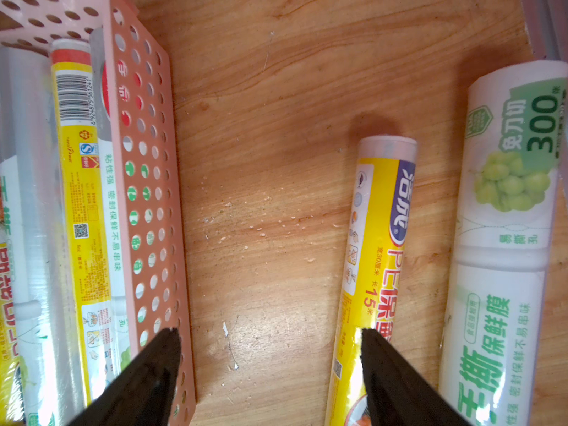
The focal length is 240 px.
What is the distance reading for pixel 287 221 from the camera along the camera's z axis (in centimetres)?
21.1

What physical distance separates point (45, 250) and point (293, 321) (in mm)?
212

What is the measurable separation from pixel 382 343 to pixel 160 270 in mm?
155

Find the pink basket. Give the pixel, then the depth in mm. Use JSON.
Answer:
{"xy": [149, 182], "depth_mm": 167}

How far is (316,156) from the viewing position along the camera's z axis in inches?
8.10

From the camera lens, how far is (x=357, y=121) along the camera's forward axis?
0.660 ft

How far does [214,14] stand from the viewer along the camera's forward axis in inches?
8.09

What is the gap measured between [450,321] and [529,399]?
5.2 centimetres

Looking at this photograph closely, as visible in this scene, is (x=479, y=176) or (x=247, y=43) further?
(x=247, y=43)

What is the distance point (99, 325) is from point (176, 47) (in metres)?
0.232

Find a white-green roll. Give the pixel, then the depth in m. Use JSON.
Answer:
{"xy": [508, 221], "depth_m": 0.154}

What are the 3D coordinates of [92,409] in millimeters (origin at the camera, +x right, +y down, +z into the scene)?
(-48, 46, 59)

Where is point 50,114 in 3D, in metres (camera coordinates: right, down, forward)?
(-0.187, -0.074, 0.182)

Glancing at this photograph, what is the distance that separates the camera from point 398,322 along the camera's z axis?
0.209 m

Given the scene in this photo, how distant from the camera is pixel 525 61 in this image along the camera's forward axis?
7.38 inches

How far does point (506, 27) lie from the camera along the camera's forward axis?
187 mm

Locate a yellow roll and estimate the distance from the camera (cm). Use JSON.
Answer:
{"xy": [379, 240], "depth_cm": 16.8}

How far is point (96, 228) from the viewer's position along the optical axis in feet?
0.607
